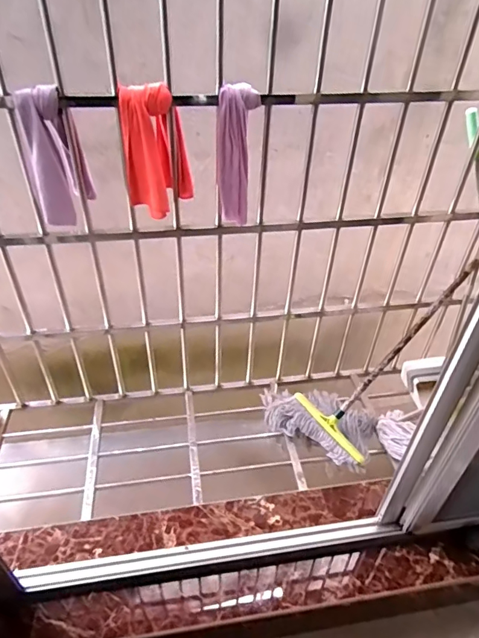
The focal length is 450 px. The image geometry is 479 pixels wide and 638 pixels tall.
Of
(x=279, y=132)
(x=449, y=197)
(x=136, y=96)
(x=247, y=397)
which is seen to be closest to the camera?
(x=136, y=96)

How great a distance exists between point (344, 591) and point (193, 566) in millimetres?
381

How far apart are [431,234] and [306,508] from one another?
2.982 ft

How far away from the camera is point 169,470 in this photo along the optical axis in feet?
4.693

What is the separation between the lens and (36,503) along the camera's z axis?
1.541 m

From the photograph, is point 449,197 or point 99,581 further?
point 449,197

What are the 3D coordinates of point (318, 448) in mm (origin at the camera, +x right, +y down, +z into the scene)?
(288, 472, 1634)

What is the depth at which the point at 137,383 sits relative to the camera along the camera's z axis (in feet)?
8.237

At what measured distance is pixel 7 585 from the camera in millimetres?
1053

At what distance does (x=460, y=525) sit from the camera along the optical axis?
3.811 feet

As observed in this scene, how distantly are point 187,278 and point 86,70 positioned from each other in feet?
3.032

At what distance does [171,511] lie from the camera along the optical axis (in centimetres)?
126.1

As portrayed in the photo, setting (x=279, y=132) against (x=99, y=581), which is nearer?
(x=99, y=581)

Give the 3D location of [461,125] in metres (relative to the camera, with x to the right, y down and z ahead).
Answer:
(0.590, -0.515, 1.198)

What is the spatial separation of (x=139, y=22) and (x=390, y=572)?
1898 mm

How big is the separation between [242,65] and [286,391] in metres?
1.349

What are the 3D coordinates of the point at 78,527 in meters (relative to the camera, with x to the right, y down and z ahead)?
(-0.431, 0.561, 1.206)

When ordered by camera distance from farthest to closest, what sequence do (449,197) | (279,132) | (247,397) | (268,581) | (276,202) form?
(276,202) → (279,132) → (247,397) → (449,197) → (268,581)

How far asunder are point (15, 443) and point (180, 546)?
39.73 inches

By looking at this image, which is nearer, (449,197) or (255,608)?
(255,608)

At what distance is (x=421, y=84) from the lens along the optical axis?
199.2 centimetres

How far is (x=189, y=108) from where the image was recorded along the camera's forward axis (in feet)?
5.877

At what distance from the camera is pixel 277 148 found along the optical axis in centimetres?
197.9
